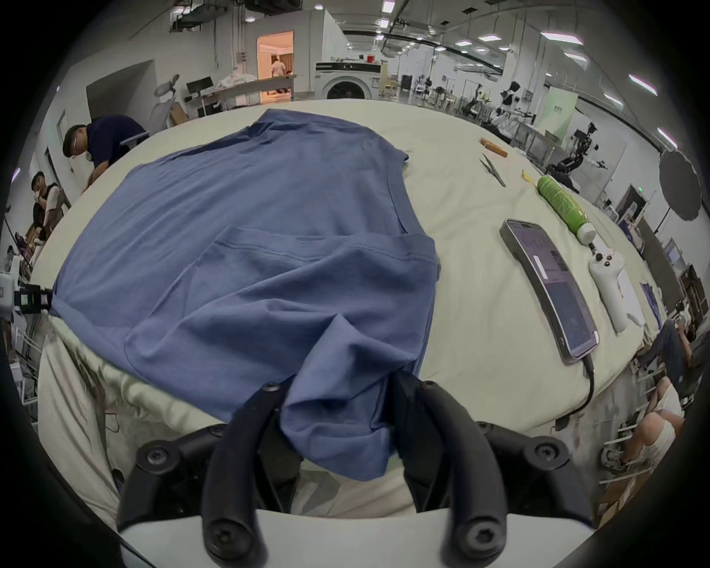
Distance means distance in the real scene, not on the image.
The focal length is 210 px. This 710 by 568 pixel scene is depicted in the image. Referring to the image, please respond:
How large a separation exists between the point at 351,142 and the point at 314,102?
2.130ft

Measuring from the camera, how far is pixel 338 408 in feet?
0.475

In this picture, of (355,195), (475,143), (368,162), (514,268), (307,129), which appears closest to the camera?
(514,268)

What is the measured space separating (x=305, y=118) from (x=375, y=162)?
200 millimetres

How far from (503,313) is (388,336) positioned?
0.095 meters

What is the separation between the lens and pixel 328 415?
0.141 m

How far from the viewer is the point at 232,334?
158 mm

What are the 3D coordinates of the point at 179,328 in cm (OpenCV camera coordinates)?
(-16.8, 4.3, 15.3)

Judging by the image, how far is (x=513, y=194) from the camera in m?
0.263

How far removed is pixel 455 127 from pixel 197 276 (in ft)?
2.770

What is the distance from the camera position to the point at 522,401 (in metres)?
0.098

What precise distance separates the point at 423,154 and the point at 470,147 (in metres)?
0.223

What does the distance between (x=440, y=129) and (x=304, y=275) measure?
60.3 centimetres

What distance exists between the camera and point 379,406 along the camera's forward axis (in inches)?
5.72

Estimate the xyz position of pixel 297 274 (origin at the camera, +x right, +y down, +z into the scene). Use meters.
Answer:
(-0.049, -0.008, 0.177)

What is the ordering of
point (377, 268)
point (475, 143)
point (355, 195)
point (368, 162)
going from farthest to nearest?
point (475, 143), point (368, 162), point (355, 195), point (377, 268)

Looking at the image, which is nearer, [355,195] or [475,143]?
[355,195]

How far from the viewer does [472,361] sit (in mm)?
116

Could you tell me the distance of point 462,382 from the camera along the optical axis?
4.28 inches

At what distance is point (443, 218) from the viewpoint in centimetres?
19.6

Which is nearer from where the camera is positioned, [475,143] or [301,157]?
[301,157]

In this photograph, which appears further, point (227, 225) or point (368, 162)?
point (368, 162)

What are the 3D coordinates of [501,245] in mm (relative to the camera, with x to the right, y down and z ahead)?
(152, -40, 182)
